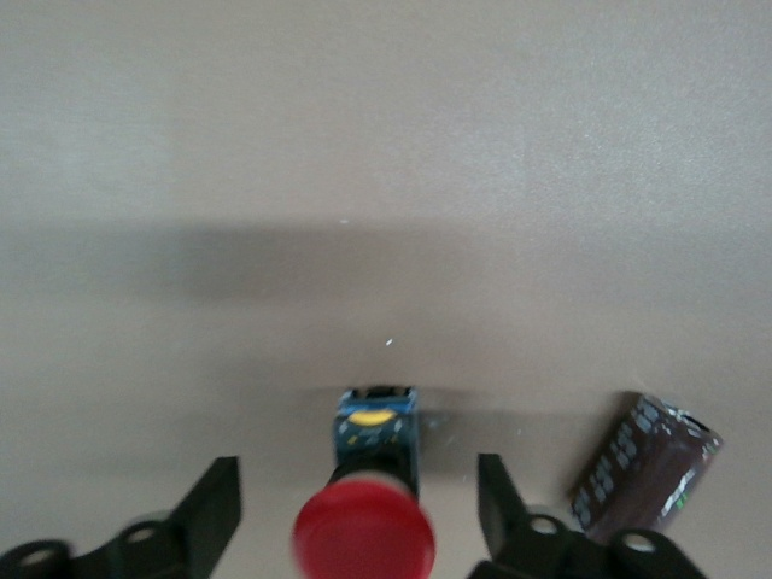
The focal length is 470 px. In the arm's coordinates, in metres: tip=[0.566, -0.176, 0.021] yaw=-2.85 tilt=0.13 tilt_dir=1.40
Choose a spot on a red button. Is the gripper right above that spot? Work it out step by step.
Red button: pixel (360, 530)
Spot straight below the gripper: (360, 471)
Gap right in the picture ≈ 0.006 m
Gap up in the picture ≈ 0.012 m, after correcting for the viewing angle (in raw pixels, the point is below the landing spot)
Picture right, in the arm's axes = (cos(yaw), sin(yaw)) = (cos(-2.85), sin(-2.85)) = (-0.958, -0.287)
Picture up, in the arm's axes = (-sin(yaw), cos(yaw)) = (0.287, -0.958)
Move = gap right × picture right + gap up × picture up = 0.006 × (-0.958, -0.287) + 0.012 × (0.287, -0.958) = (-0.002, -0.013) m
New position = tip + move = (0.566, -0.176) + (-0.002, -0.013) = (0.564, -0.189) m
Length of the move = √((-0.002)² + (-0.013)²) = 0.013 m
Lined up (within 0.02 m)? 0.013 < 0.02, so yes
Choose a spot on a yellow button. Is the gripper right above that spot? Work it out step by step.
Yellow button: pixel (363, 416)
Spot straight below the gripper: (360, 471)
Gap right in the picture ≈ 0.002 m
Gap up in the picture ≈ 0.020 m
Picture right, in the arm's axes = (cos(yaw), sin(yaw)) = (cos(-2.85), sin(-2.85)) = (-0.958, -0.287)
Picture up, in the arm's axes = (-sin(yaw), cos(yaw)) = (0.287, -0.958)
Move = gap right × picture right + gap up × picture up = 0.002 × (-0.958, -0.287) + 0.020 × (0.287, -0.958) = (0.004, -0.020) m
New position = tip + move = (0.566, -0.176) + (0.004, -0.020) = (0.570, -0.196) m
Length of the move = √(0.004² + (-0.020)²) = 0.02040 m
Lined up (within 0.02 m)? 0.02040 ≥ 0.02, so no
